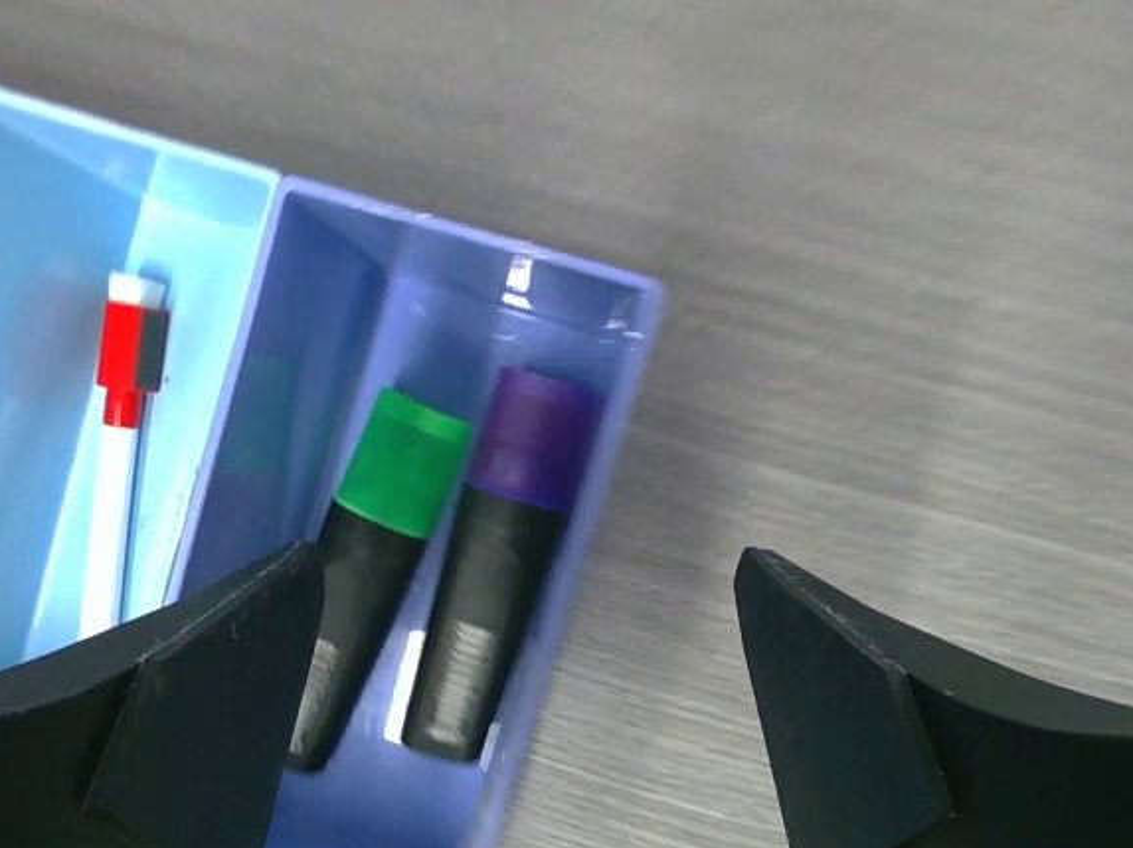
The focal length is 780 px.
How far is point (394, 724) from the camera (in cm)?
21.5
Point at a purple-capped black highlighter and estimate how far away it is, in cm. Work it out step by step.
Position in the image: (497, 552)
Edge pixels: (441, 755), (552, 378)
Size in pixels = √((552 - 441)² + (755 - 378)²) = 393 px
Physical size ≈ 9.6 cm
Depth = focal length · physical size / size in pixels = 780 · 9.6 / 393 = 19.1 cm
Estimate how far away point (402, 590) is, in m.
0.20
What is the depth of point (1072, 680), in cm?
20.2
